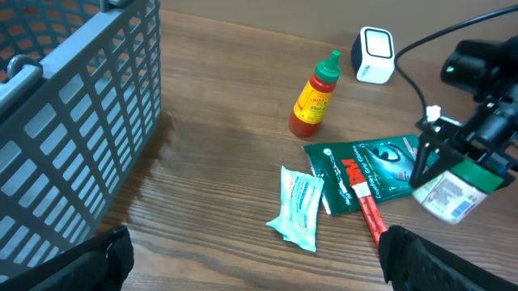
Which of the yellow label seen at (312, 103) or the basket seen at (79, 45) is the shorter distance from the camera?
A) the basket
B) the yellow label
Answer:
A
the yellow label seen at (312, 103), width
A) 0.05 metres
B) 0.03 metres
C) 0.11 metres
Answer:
A
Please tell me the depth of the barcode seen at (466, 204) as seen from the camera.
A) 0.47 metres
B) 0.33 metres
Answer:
B
